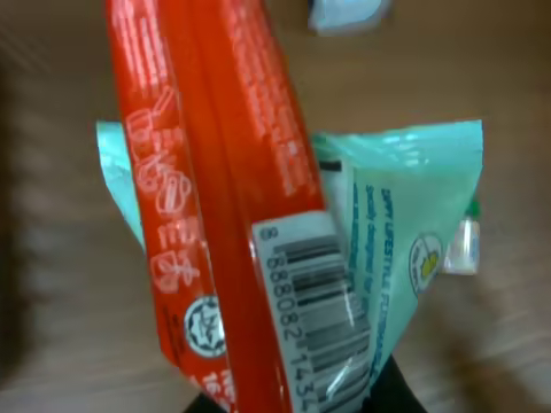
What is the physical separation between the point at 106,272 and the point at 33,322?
7.0cm

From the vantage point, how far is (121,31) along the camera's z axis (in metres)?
0.076

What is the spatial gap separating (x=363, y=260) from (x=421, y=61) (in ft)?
1.562

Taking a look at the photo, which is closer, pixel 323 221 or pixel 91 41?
pixel 323 221

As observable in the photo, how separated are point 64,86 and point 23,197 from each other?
0.112 metres

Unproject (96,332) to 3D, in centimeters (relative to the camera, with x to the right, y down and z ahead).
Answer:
(-16.2, 11.5, 35.3)

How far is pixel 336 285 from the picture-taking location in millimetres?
60

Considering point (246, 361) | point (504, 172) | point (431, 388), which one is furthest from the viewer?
point (504, 172)

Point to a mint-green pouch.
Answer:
(428,196)

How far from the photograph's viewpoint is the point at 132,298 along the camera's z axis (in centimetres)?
36.3

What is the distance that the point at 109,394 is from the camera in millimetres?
349

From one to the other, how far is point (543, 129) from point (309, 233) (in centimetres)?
58.9

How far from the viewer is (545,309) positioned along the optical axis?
0.464 meters

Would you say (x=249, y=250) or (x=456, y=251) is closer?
(x=249, y=250)

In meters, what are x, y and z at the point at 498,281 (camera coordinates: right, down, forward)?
(0.287, 0.097, 0.452)

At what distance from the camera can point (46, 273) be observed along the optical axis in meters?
0.351

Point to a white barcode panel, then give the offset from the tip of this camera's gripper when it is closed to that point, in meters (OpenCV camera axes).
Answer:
(313, 291), offset (-0.002, -0.020, -0.036)

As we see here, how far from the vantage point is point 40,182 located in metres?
0.360

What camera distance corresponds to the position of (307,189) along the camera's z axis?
64mm

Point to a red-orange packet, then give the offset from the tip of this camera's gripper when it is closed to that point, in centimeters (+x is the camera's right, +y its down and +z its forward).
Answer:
(210, 172), offset (-1.9, -4.0, -3.0)
